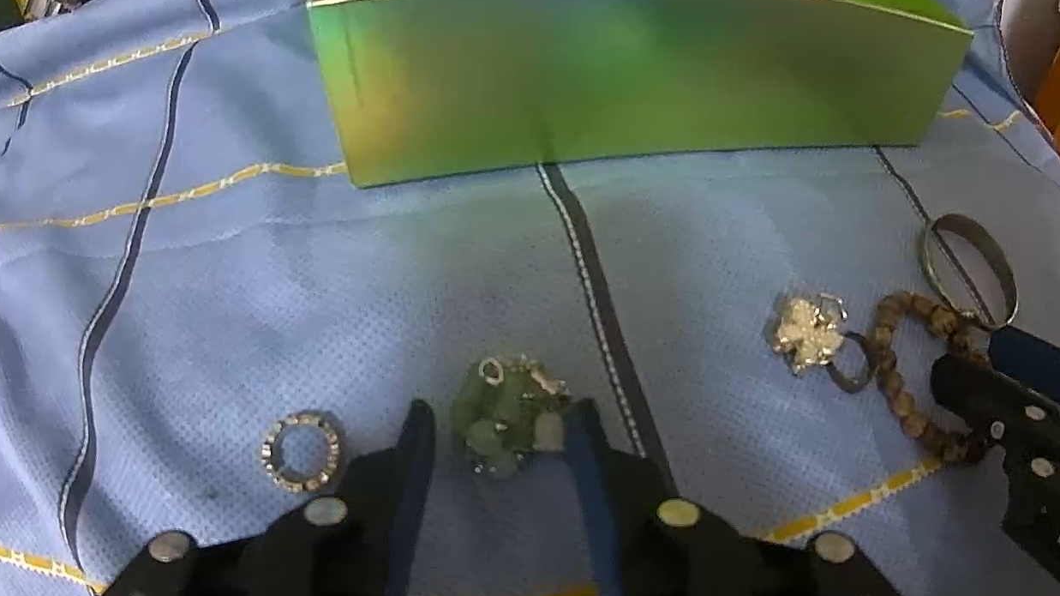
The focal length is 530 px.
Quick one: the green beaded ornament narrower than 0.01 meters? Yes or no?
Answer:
no
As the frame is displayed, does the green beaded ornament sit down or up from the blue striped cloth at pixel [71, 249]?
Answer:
down
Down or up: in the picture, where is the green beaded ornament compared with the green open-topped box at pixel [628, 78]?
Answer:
down
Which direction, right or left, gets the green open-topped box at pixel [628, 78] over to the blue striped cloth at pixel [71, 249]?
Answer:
left
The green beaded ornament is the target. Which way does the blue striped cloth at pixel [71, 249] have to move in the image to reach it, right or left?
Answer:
right
